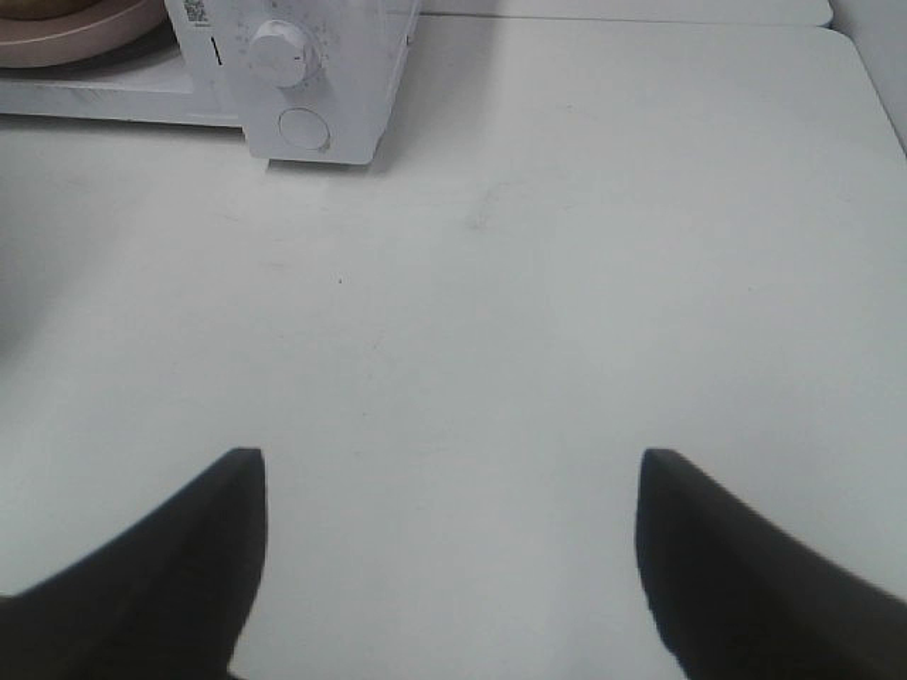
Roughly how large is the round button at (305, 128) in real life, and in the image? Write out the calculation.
Physical size: about 3.5 cm
Edges: (279, 128), (328, 128)
Size in the image = 328 - 279 = 49 px
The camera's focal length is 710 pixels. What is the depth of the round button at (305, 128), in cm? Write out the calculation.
Depth = focal length * physical size / size in the image = 710 * 3.5 / 49 = 50.7 cm
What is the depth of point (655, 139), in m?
0.559
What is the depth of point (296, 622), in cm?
33.9
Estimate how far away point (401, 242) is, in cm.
49.2
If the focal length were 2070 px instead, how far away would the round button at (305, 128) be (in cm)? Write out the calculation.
Depth = focal length * physical size / size in the image = 2070 * 3.5 / 49 = 147.9 cm
